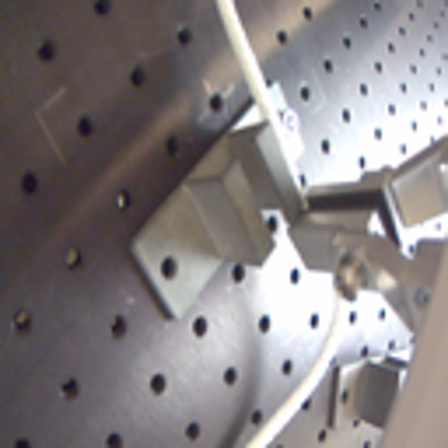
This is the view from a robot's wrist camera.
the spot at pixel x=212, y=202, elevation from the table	16 mm
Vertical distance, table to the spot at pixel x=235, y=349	0 mm
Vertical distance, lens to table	128 mm
